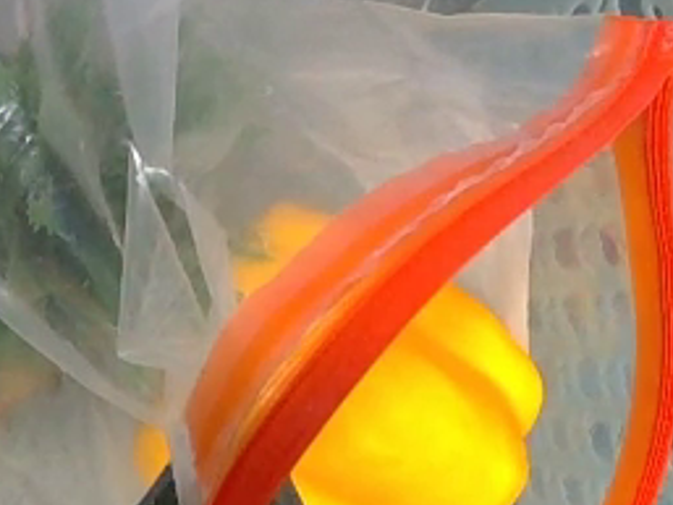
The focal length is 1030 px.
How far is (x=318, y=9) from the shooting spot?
1.262 ft

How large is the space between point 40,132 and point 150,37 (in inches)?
1.98

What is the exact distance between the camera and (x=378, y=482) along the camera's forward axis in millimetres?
209

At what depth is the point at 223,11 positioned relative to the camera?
36.5 cm

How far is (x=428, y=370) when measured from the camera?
0.214 metres

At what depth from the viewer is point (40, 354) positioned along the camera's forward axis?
12.83 inches

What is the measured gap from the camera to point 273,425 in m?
0.121

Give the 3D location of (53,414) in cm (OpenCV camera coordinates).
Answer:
(-9.2, 5.3, 32.7)

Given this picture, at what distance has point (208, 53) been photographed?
35.3 cm

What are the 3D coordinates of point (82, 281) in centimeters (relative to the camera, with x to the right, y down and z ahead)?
(-8.2, 1.0, 32.9)

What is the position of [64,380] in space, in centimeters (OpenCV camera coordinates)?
(-8.9, 4.2, 32.9)

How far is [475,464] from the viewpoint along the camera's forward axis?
219 mm

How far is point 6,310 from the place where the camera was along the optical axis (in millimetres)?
319
